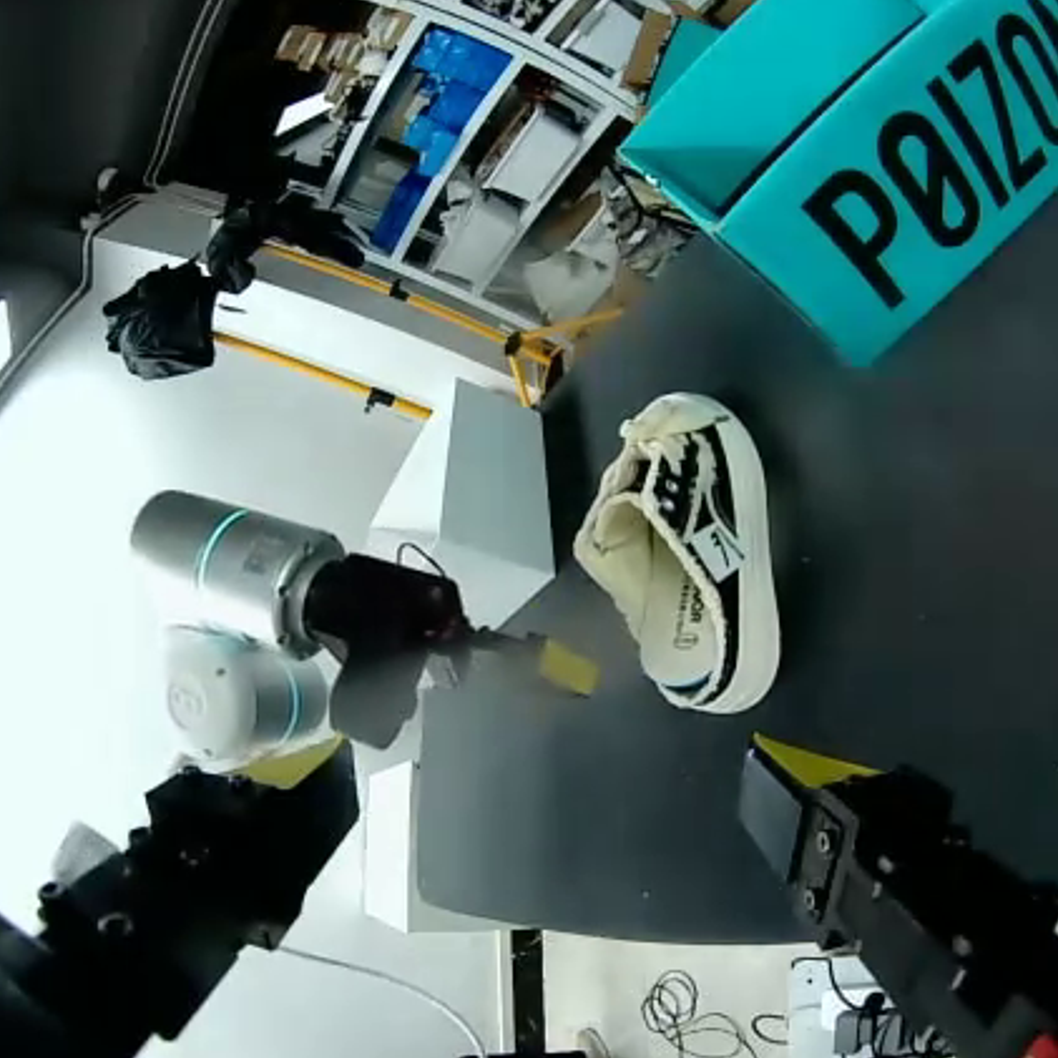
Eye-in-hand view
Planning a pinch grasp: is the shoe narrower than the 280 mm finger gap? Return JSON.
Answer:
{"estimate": true}
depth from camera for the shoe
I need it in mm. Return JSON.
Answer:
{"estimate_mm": 304}
